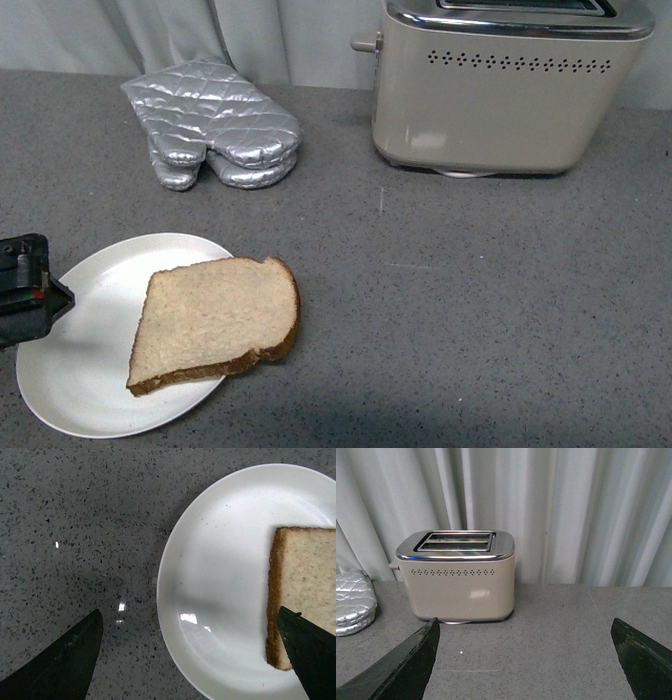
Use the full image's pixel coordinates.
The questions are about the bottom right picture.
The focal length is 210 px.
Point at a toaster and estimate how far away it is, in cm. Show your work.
Pixel: (459, 576)
Opposite edges: (402, 576), (514, 577)
Size in pixels = √((514 - 402)² + (577 - 576)²) = 112 px
Physical size ≈ 23.3 cm
Distance = focal length × physical size / size in pixels = 210 × 23.3 / 112 = 43.7 cm
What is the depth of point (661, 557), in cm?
60.9
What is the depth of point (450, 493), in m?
0.54
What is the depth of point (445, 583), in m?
0.43
